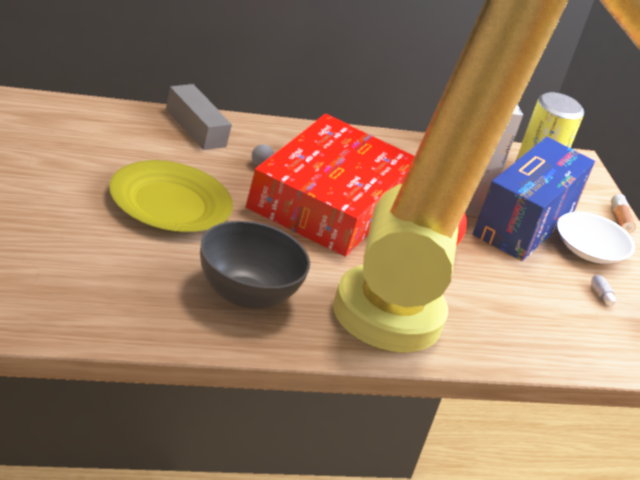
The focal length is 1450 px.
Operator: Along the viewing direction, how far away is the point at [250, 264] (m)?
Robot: 1.71 m
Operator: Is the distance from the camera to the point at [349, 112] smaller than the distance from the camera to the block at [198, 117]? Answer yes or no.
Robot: no
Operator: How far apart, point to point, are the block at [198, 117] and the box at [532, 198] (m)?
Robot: 0.45 m
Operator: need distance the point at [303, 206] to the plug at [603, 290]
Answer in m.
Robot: 0.40 m
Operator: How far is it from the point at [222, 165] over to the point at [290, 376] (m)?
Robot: 0.41 m
